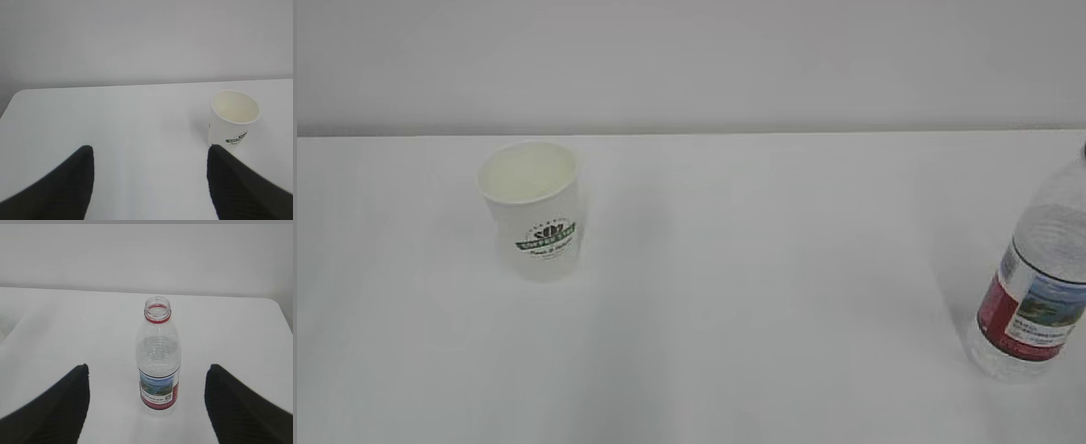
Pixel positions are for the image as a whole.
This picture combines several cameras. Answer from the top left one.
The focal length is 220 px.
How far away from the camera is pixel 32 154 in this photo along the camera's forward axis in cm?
47.2

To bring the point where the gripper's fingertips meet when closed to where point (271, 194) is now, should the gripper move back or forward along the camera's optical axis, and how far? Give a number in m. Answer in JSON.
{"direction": "back", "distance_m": 0.047}

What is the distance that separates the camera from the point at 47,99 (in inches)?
23.56

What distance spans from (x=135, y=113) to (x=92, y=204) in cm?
23.1

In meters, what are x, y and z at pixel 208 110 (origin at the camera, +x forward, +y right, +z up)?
(0.564, 0.156, -0.019)

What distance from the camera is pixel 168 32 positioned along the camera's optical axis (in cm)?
55.2

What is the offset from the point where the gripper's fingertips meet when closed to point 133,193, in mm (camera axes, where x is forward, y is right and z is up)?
(289, -25, -132)

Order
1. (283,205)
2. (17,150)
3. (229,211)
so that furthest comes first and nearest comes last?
(17,150)
(229,211)
(283,205)

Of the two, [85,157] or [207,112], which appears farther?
[207,112]

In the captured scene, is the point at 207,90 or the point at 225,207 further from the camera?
the point at 207,90

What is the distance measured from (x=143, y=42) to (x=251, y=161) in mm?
364

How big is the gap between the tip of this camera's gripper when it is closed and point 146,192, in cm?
31.8

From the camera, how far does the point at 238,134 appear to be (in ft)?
1.344

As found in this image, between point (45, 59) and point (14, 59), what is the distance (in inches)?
3.16

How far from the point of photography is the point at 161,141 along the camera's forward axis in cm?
49.5

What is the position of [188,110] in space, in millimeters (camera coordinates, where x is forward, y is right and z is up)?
(565, 106, -19)

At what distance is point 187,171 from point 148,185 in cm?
8.3

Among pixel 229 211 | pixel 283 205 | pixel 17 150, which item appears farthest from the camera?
pixel 17 150

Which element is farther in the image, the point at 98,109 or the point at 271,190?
the point at 98,109

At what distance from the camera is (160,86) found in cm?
63.3

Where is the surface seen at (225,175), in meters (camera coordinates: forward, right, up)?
(0.096, 0.033, -0.031)

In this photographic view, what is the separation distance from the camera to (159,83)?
2.209ft

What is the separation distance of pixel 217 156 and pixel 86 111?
494 millimetres

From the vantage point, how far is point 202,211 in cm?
38.5

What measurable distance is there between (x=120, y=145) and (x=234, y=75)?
1.307 feet

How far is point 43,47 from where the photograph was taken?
571mm

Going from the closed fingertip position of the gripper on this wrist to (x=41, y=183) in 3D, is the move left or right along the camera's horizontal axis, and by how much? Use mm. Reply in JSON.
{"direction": "left", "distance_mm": 40}
